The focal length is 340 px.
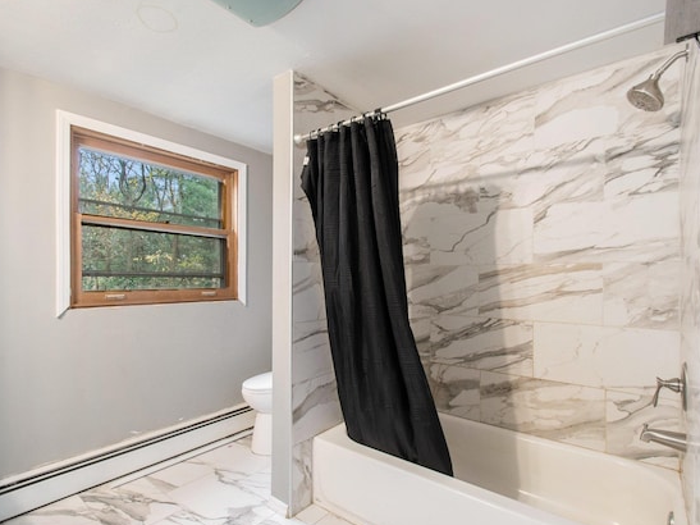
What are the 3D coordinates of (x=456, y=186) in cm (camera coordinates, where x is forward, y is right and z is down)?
(205, 65, -46)

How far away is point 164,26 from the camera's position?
4.56ft

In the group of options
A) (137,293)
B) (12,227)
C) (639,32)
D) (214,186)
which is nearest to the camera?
(639,32)

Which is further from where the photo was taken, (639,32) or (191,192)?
(191,192)

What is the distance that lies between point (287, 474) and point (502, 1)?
2207 mm

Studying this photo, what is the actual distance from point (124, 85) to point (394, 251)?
1736mm

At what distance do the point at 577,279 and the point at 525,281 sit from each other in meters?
0.23

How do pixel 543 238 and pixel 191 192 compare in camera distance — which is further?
pixel 191 192

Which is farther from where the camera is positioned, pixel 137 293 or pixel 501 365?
pixel 137 293

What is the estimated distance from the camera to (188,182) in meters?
2.50

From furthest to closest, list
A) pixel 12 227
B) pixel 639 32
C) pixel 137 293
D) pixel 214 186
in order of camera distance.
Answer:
pixel 214 186 > pixel 137 293 > pixel 12 227 > pixel 639 32

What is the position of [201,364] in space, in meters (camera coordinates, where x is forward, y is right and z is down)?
(2.44, -1.05, 0.72)

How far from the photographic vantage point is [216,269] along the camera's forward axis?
2.65 metres

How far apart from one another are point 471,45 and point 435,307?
55.4 inches

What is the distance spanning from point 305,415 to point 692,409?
4.72ft

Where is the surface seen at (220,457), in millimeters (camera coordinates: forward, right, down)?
(2215, -833, 1264)

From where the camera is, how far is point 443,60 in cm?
162

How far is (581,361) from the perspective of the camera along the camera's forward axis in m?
1.62

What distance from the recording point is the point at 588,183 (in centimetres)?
162

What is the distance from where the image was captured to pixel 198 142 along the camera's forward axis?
2449 millimetres

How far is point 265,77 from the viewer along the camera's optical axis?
175 cm

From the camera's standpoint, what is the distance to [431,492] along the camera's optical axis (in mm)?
1309

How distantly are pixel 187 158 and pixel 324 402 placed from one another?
1.89m
